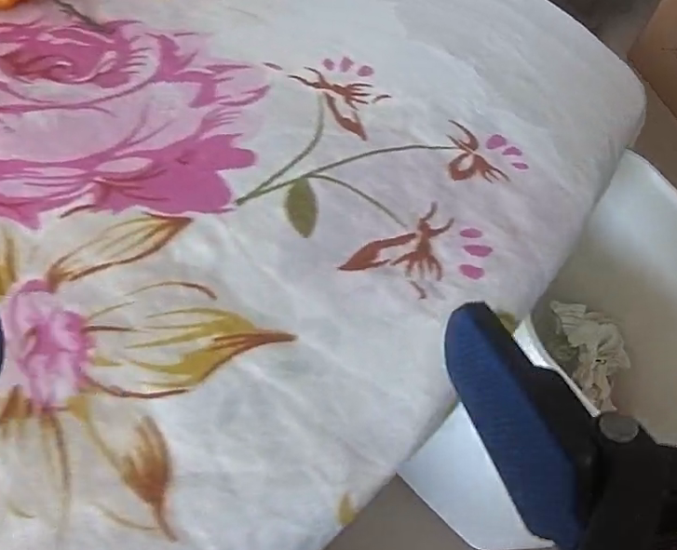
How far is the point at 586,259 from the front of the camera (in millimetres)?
462

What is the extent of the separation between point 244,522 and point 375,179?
14.3 centimetres

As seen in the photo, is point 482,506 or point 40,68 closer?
point 40,68

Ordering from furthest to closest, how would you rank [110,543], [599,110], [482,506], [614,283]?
[614,283]
[482,506]
[599,110]
[110,543]

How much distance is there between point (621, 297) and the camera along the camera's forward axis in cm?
46.1

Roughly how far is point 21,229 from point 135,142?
5.8 cm

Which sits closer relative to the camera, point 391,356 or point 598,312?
point 391,356

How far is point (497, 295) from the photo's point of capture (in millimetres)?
220

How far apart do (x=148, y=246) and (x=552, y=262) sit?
0.17 meters

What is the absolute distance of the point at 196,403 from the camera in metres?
0.17

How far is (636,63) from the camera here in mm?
1026

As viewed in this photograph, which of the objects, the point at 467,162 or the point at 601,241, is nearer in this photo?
the point at 467,162

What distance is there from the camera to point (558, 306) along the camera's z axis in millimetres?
494

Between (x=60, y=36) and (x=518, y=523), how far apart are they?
0.44 m

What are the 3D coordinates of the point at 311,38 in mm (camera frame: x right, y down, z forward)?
(-11, -119, 272)

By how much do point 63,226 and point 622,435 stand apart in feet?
0.58

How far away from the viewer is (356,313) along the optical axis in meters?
0.20

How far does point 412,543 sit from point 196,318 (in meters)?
0.39

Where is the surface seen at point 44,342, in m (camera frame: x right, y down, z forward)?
(-0.089, 0.024, 0.160)

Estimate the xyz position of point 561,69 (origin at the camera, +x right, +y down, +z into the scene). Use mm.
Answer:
(147, -121, 329)

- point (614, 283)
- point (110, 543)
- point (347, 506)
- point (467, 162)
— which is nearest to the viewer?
point (110, 543)

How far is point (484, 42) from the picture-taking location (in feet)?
1.04

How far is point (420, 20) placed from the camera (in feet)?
1.02
